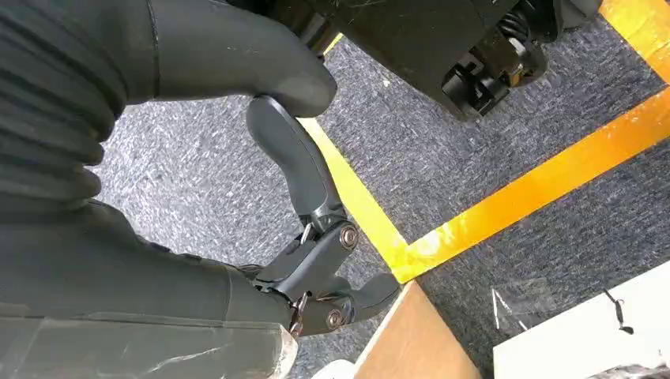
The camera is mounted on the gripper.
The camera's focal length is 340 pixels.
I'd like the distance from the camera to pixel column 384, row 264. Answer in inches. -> 27.8 in
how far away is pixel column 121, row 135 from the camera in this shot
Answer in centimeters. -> 98.3 cm
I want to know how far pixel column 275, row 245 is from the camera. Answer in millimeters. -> 821 mm
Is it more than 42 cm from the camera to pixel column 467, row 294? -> yes
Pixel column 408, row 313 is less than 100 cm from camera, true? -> yes
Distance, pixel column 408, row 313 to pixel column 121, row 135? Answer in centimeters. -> 92.6 cm
